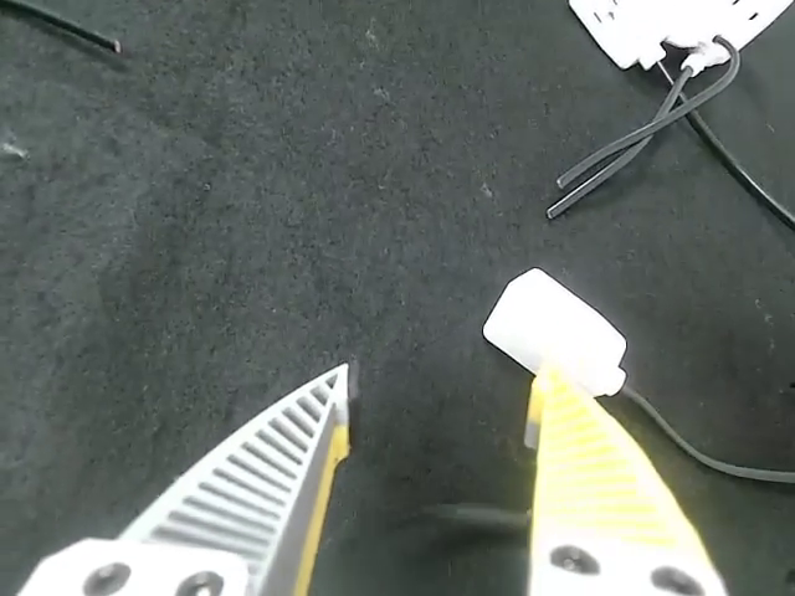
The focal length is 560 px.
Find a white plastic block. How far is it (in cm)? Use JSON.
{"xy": [539, 323], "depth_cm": 20.5}
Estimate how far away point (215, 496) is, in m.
0.088
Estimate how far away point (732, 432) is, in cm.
23.5
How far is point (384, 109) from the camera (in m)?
0.243
